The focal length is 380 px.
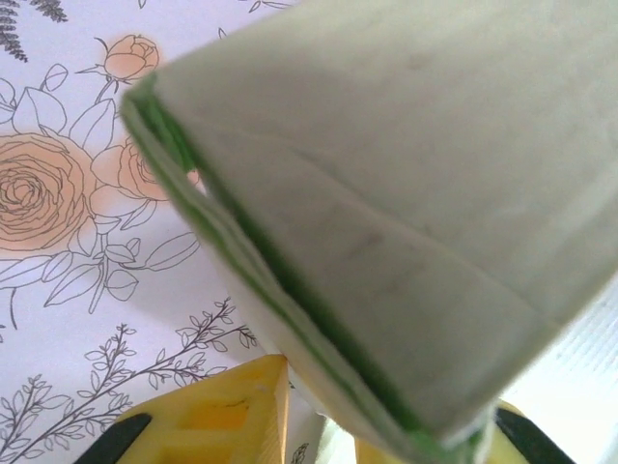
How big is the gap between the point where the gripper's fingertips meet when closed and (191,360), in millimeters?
47

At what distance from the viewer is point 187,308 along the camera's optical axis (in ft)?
0.397

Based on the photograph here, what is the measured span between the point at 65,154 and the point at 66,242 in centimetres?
2.9

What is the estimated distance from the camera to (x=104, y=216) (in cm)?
12.0

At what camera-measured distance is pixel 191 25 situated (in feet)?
0.458

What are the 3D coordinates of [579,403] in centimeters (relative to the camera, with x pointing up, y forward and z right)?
(-6.7, 14.7, 10.6)

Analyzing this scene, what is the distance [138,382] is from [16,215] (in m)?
0.064

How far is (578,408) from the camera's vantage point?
0.147m

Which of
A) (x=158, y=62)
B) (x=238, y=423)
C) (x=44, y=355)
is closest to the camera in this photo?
(x=238, y=423)

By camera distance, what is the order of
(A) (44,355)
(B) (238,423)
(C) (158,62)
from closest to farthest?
(B) (238,423) < (A) (44,355) < (C) (158,62)

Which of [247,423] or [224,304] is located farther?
[224,304]

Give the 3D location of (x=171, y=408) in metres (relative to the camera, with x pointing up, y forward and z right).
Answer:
(-0.032, 0.067, -0.025)

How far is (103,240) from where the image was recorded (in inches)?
4.68

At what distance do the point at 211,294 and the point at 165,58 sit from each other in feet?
0.283

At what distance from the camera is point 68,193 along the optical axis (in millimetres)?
119

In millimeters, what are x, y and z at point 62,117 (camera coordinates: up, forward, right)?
(38, 123, -83)

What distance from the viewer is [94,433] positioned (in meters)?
0.109

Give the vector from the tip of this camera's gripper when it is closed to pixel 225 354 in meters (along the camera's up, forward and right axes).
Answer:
(-0.005, 0.027, -0.030)

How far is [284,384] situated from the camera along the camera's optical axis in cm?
9.7

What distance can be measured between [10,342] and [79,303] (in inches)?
0.80

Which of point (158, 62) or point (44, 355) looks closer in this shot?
point (44, 355)

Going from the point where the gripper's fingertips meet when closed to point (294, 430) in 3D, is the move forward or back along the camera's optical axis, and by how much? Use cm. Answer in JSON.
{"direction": "forward", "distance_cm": 2.8}

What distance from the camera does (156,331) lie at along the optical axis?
118 mm

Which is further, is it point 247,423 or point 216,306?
point 216,306

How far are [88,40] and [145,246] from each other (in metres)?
0.076

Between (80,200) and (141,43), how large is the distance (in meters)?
0.061

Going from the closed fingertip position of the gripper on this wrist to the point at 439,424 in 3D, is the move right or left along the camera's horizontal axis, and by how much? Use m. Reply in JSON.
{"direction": "right", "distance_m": 0.019}
